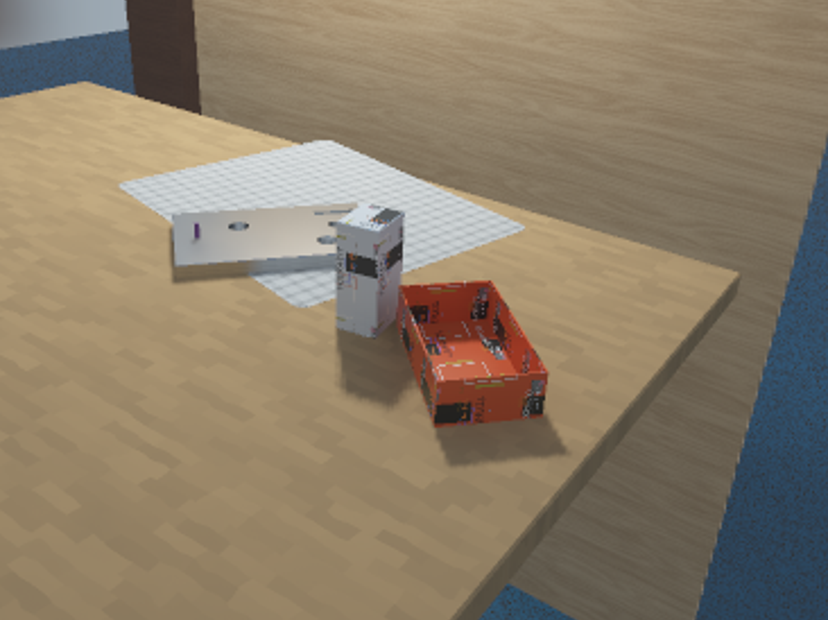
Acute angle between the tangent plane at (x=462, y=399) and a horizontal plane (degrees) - 90 degrees
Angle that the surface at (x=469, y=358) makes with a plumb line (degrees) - 90 degrees
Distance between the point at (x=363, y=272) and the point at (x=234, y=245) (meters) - 0.20 metres
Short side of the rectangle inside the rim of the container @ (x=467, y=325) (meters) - 0.08 metres
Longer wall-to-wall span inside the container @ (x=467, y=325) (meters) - 0.14 metres
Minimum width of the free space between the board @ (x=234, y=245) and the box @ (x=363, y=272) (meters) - 0.08 metres
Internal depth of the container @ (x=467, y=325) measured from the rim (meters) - 0.04 metres
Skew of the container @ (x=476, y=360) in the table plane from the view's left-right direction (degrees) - 78 degrees
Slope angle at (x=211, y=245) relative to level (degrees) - 1 degree
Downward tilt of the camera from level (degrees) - 29 degrees
